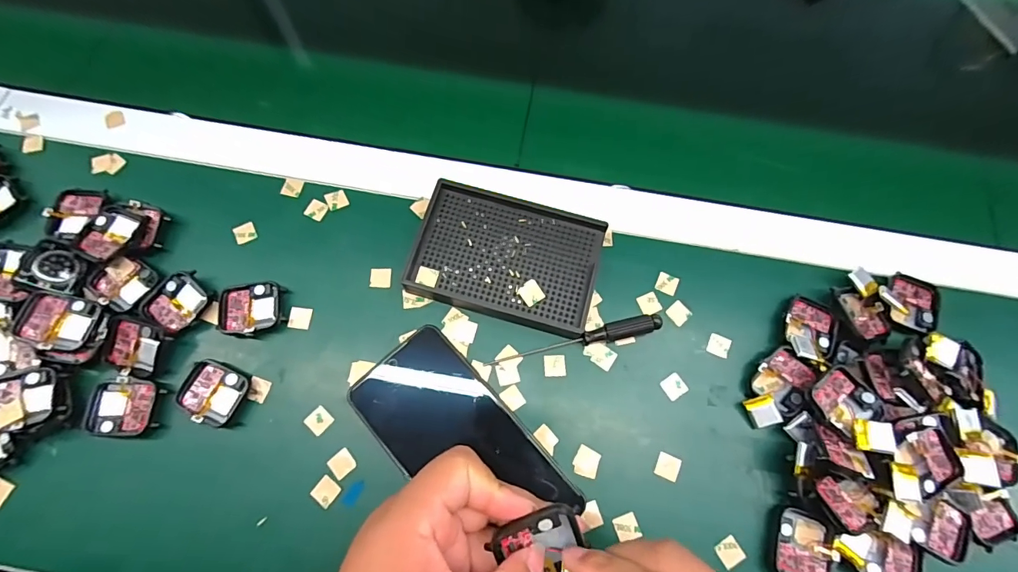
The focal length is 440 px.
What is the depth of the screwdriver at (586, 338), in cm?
32.2
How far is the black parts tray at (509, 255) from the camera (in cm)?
33.9
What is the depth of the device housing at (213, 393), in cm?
30.5
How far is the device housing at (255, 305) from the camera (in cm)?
32.5
